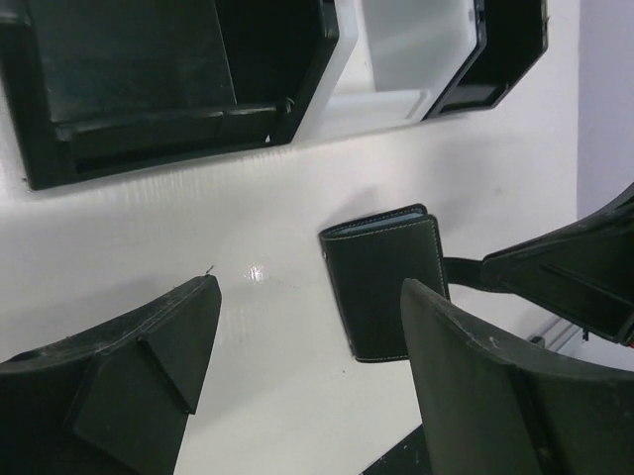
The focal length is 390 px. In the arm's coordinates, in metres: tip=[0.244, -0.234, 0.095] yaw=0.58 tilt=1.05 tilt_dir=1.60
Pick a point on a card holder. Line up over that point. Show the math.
Card holder: at (372, 252)
Where the gripper would land: (209, 263)
Offset right in the picture ≈ 0.104 m
Offset up in the picture ≈ 0.001 m
Picture right, in the arm's axes = (cos(yaw), sin(yaw)) = (cos(0.58), sin(0.58)) = (0.836, 0.548)
Picture up, in the arm's axes = (-sin(yaw), cos(yaw)) = (-0.548, 0.836)
Move = offset right × picture right + offset up × picture up = 0.104 × (0.836, 0.548) + 0.001 × (-0.548, 0.836) = (0.086, 0.058) m
Goal = tip + move = (0.244, -0.234) + (0.086, 0.058) = (0.330, -0.176) m
Length of the move = √(0.086² + 0.058²) = 0.104 m
Lined up to begin with (within 0.02 m)? 0.104 ≥ 0.02, so no
